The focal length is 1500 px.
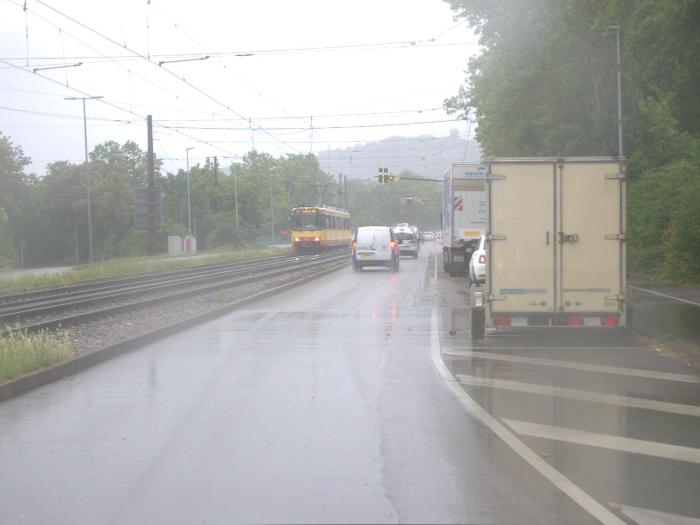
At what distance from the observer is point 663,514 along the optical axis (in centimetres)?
807

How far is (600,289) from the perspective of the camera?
67.0 ft

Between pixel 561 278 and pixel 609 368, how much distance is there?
13.4 feet

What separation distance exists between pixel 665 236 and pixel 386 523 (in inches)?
1424

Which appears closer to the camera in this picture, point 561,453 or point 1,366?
point 1,366

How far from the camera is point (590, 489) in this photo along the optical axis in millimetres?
20287

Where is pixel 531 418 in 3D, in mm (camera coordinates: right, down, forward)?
(2484, 2110, 20466)

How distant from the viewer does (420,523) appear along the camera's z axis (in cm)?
774

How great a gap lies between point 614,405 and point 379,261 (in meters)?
38.9

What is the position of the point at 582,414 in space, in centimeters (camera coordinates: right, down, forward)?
(316, 205, 2042)

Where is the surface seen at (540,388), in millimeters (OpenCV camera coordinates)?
(2608, 1710, 20476)

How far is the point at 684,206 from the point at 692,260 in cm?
437

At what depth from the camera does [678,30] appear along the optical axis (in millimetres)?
31536

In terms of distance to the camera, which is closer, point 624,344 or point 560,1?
point 624,344

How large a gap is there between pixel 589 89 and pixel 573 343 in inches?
1697

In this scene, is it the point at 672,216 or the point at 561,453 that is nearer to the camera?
the point at 561,453

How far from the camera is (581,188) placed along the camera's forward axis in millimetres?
20362

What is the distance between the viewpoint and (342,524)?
7.71 m

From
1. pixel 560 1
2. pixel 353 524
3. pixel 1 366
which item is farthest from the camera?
pixel 560 1

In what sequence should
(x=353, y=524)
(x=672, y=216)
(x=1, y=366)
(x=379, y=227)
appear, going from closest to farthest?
(x=353, y=524), (x=1, y=366), (x=672, y=216), (x=379, y=227)

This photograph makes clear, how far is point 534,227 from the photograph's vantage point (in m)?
20.5

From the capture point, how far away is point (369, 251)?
58732 mm

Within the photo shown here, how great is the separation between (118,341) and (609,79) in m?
44.4
